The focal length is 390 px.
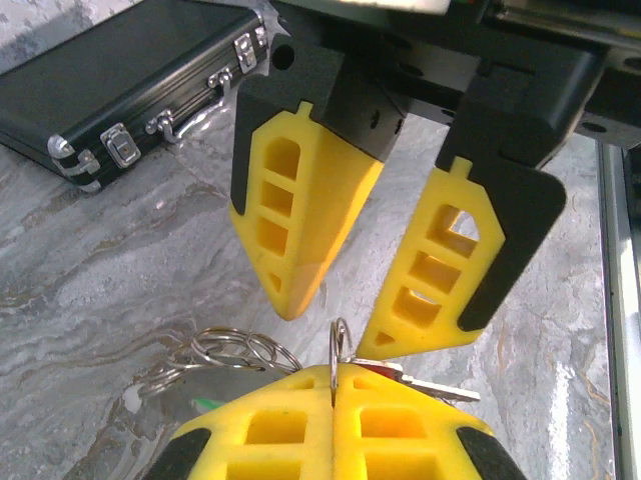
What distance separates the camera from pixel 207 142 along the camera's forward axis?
43.5cm

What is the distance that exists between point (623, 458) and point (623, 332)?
8.1 centimetres

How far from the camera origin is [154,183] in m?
0.40

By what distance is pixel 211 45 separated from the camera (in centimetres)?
43.9

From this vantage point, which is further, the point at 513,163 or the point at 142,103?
the point at 142,103

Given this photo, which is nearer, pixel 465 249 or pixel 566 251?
pixel 465 249

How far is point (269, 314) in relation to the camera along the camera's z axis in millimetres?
297

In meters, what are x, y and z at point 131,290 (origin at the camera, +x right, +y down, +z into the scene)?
(-0.160, 0.041, 0.322)

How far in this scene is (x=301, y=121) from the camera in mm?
96

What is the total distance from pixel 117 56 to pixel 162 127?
11.6cm

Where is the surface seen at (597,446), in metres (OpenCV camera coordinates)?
(0.156, 0.118, 0.223)

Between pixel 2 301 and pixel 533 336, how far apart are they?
0.42 meters

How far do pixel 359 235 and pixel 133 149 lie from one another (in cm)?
24.7

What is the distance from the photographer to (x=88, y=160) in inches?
14.44

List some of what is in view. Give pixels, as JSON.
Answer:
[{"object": "keyring", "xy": [340, 345]}, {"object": "red key", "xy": [401, 375]}]

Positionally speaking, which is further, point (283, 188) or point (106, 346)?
point (106, 346)

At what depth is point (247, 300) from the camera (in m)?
0.31

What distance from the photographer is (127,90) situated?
1.278 feet
